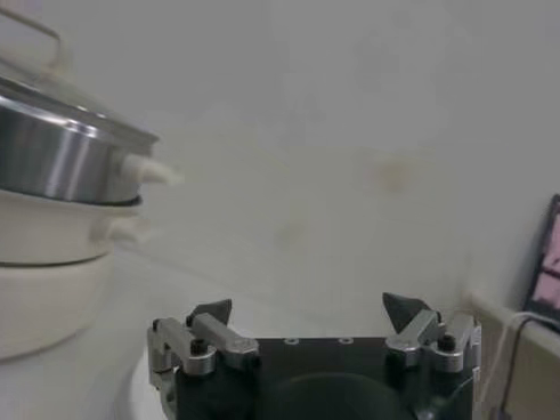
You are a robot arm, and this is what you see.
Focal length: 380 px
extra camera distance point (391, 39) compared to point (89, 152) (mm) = 396
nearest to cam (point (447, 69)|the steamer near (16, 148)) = steamer near (16, 148)
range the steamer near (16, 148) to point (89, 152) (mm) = 51
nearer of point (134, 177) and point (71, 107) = point (71, 107)
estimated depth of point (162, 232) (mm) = 709
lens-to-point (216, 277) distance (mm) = 719
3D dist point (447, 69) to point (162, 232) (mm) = 625
